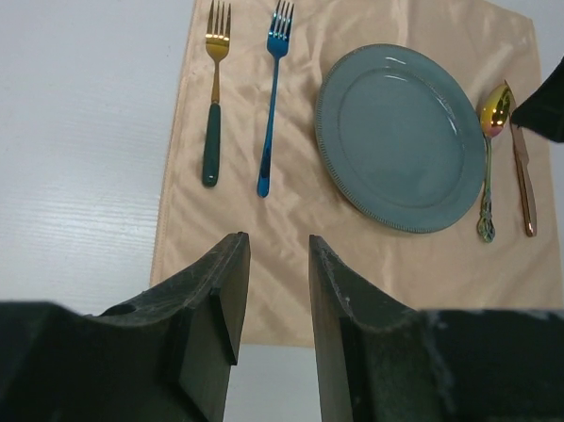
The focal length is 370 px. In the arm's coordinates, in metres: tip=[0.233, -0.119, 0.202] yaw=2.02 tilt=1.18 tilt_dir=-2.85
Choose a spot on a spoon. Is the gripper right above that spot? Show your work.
Spoon: at (494, 115)
Where the gripper would land: (213, 269)
Error right in the image ≈ 0.333 m
Error up in the image ≈ 0.199 m
Image right, in the arm's axes = (cos(yaw), sin(yaw)) = (cos(2.02), sin(2.02)) = (-0.434, 0.901)
Image up, in the arm's axes = (-sin(yaw), cos(yaw)) = (-0.901, -0.434)
Move = error right × image right + error up × image up = 0.333 × (-0.434, 0.901) + 0.199 × (-0.901, -0.434) = (-0.324, 0.214) m
Goal = tip + move = (0.233, -0.119) + (-0.324, 0.214) = (-0.091, 0.095) m
Length of the move = √((-0.324)² + 0.214²) = 0.388 m
Lined up (within 0.02 m)? 0.388 ≥ 0.02, so no
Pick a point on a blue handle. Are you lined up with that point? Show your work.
Blue handle: at (265, 162)
Where the gripper would land: (213, 269)
Error right in the image ≈ 0.043 m
Error up in the image ≈ 0.103 m
Image right, in the arm's axes = (cos(yaw), sin(yaw)) = (cos(2.02), sin(2.02)) = (-0.434, 0.901)
Image up, in the arm's axes = (-sin(yaw), cos(yaw)) = (-0.901, -0.434)
Move = error right × image right + error up × image up = 0.043 × (-0.434, 0.901) + 0.103 × (-0.901, -0.434) = (-0.111, -0.006) m
Goal = tip + move = (0.233, -0.119) + (-0.111, -0.006) = (0.122, -0.125) m
Length of the move = √((-0.111)² + (-0.006)²) = 0.111 m
Lined up (within 0.02 m)? 0.111 ≥ 0.02, so no
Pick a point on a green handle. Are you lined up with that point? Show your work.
Green handle: at (213, 129)
Where the gripper would land: (213, 269)
Error right in the image ≈ -0.009 m
Error up in the image ≈ 0.128 m
Image right, in the arm's axes = (cos(yaw), sin(yaw)) = (cos(2.02), sin(2.02)) = (-0.434, 0.901)
Image up, in the arm's axes = (-sin(yaw), cos(yaw)) = (-0.901, -0.434)
Move = error right × image right + error up × image up = -0.009 × (-0.434, 0.901) + 0.128 × (-0.901, -0.434) = (-0.111, -0.064) m
Goal = tip + move = (0.233, -0.119) + (-0.111, -0.064) = (0.122, -0.183) m
Length of the move = √((-0.111)² + (-0.064)²) = 0.128 m
Lined up (within 0.02 m)? 0.128 ≥ 0.02, so no
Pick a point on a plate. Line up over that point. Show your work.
Plate: at (397, 129)
Where the gripper would land: (213, 269)
Error right in the image ≈ 0.194 m
Error up in the image ≈ 0.162 m
Image right, in the arm's axes = (cos(yaw), sin(yaw)) = (cos(2.02), sin(2.02)) = (-0.434, 0.901)
Image up, in the arm's axes = (-sin(yaw), cos(yaw)) = (-0.901, -0.434)
Move = error right × image right + error up × image up = 0.194 × (-0.434, 0.901) + 0.162 × (-0.901, -0.434) = (-0.230, 0.104) m
Goal = tip + move = (0.233, -0.119) + (-0.230, 0.104) = (0.003, -0.015) m
Length of the move = √((-0.230)² + 0.104²) = 0.252 m
Lined up already (within 0.02 m)? 0.252 ≥ 0.02, so no
